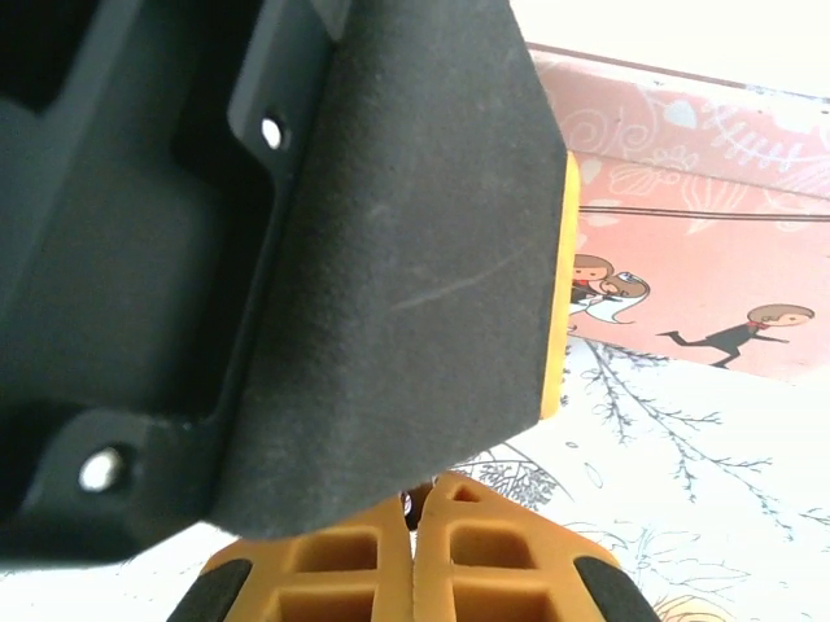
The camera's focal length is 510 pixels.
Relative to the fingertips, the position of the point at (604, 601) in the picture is lower.
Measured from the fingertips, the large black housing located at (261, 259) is 6.8 cm away.
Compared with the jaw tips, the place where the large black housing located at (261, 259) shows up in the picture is higher.
